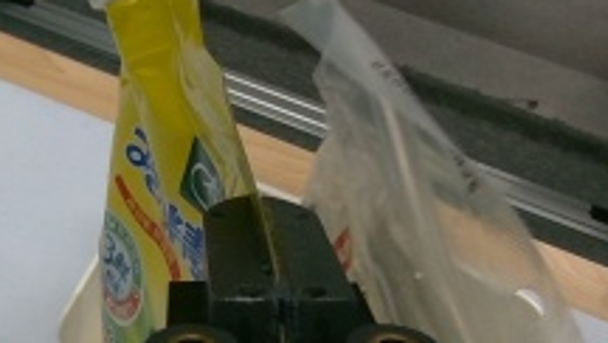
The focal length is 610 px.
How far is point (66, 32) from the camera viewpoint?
1352mm

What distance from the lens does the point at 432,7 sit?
168.8 centimetres

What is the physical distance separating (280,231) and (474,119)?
142.7 cm

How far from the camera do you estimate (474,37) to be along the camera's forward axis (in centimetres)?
164.9

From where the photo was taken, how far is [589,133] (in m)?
1.523

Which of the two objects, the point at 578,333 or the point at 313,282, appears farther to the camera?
the point at 578,333

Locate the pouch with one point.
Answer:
[167, 153]

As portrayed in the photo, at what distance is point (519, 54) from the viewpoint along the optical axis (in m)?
1.644

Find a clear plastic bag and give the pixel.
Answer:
(429, 220)

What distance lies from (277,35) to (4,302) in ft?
4.009

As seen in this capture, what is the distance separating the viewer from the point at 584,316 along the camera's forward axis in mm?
461

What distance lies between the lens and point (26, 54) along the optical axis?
51.3cm

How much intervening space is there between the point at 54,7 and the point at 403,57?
2.764 ft

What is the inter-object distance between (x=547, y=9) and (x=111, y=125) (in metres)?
1.584

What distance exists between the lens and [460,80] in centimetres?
154.2

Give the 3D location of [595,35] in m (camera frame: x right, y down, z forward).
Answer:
(0.742, -0.350, 1.756)

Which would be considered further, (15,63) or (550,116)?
(550,116)

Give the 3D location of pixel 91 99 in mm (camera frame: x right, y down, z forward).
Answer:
(-179, -61, 497)

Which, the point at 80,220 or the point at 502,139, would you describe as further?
the point at 502,139
